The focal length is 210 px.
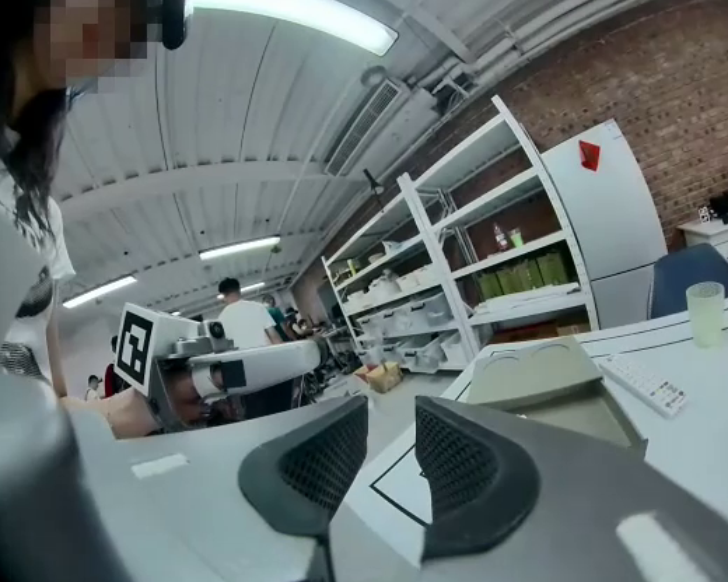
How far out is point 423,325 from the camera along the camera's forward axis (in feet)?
6.611

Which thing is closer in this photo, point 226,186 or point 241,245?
point 226,186

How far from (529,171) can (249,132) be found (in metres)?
2.274

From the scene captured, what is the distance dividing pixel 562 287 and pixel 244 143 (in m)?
2.924

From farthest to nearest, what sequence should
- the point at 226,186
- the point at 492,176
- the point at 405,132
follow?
the point at 226,186
the point at 405,132
the point at 492,176

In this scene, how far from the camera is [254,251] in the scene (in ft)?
13.649

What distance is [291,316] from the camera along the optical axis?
3.847 m

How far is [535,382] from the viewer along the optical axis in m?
0.276

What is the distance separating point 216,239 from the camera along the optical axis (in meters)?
3.119

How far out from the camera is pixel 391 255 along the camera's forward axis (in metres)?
2.139

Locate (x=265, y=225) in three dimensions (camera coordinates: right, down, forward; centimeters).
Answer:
(-169.3, -109.6, 341.4)

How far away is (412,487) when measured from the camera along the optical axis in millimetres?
262

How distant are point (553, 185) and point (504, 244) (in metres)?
0.521

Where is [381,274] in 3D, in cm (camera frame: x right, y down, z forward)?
(24.9, -23.1, 302.5)

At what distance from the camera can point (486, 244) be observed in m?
1.861

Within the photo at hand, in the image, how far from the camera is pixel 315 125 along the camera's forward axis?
180.8 centimetres

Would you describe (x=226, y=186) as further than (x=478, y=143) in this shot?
Yes

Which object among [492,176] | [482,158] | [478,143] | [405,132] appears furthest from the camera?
[405,132]

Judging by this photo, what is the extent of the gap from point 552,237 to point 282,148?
2.545 m

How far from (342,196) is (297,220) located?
0.933 metres

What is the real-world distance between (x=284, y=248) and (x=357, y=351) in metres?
3.002

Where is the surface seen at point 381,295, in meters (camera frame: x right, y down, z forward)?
(0.206, 0.060, 2.506)

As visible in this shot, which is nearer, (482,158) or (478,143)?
(478,143)
